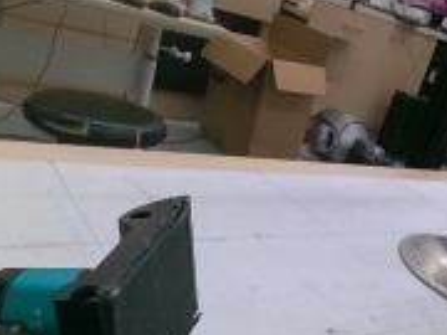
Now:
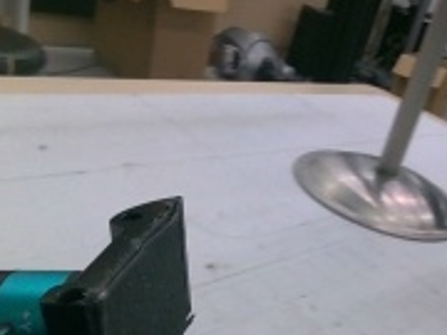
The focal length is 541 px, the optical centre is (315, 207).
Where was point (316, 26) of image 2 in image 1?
[409, 110]
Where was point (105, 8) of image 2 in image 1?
[215, 88]
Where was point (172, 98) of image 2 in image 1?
[290, 177]
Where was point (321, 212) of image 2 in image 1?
[426, 291]
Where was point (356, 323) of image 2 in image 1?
out of view
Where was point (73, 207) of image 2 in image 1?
[216, 268]
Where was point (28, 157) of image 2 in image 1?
hidden
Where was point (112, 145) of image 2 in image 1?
[244, 217]
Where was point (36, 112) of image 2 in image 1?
[182, 185]
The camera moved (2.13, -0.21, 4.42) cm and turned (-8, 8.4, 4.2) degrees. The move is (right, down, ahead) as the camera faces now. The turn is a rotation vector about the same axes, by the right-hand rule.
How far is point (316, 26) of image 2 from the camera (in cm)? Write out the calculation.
In image 1: (409, 110)
Lens distortion: small
Without the rotation = (409, 110) rotated by (8, -8.4, -4.2) degrees = (320, 27)
Parallax in x = 320 - 316 = 4 px, too small to triangulate
Estimated depth ≈ 321.3 cm
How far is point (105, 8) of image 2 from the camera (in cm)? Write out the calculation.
In image 1: (215, 88)
Lens distortion: small
Without the rotation = (215, 88) rotated by (8, -8.4, -4.2) degrees = (112, 10)
Parallax in x = 112 - 105 = 7 px, too small to triangulate
Estimated depth ≈ 237.8 cm
